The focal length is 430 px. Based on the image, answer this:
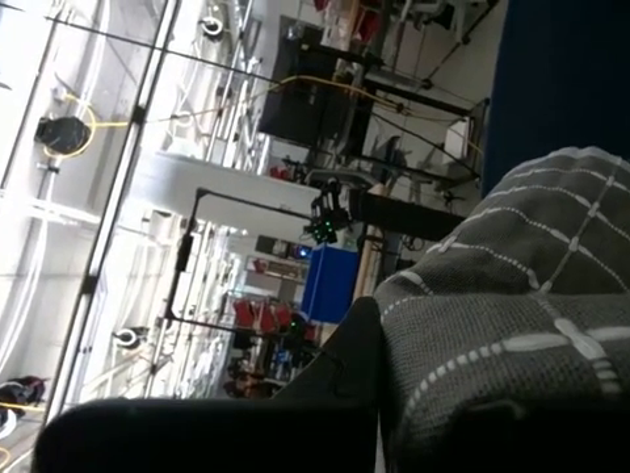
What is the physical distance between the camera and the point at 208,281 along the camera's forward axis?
146.05 inches

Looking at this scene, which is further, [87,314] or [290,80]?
[87,314]

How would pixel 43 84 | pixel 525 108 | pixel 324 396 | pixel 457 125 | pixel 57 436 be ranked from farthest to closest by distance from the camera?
pixel 457 125 > pixel 43 84 > pixel 525 108 > pixel 324 396 > pixel 57 436

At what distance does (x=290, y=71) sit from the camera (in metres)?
2.750

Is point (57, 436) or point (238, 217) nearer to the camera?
point (57, 436)

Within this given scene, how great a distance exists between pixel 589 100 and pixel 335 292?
2.162 m

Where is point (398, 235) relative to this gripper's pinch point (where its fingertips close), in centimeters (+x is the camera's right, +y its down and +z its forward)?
(54.4, -2.4, 272.3)

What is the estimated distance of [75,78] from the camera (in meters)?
2.726

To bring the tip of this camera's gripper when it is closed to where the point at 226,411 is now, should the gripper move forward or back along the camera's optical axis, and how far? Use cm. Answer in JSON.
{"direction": "back", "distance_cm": 7.3}

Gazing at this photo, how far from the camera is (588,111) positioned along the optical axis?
1.240 ft

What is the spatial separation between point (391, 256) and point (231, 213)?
52.54 inches

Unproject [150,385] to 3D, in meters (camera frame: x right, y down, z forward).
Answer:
(-1.436, 1.305, 3.788)

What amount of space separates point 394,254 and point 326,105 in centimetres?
107.6

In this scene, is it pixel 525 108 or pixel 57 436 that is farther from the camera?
pixel 525 108

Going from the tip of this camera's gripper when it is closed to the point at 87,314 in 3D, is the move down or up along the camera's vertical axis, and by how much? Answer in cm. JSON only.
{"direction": "down", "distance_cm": 56.8}

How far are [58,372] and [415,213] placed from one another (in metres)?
2.914

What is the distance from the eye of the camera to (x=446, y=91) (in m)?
4.189

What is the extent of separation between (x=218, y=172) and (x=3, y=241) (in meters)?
1.439

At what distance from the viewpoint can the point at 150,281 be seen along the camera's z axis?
12.499ft

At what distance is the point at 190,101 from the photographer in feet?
11.961

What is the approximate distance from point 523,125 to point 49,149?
9.589 ft

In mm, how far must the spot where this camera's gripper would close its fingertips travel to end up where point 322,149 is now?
2858

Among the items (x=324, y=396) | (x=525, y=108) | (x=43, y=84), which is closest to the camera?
(x=324, y=396)

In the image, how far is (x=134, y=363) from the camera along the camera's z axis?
3.778 m

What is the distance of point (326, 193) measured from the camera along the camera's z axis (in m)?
2.909

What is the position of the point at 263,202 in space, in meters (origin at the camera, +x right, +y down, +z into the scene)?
(-0.407, -0.265, 3.424)

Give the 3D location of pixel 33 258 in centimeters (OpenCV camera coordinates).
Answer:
(-177.8, 13.8, 278.8)
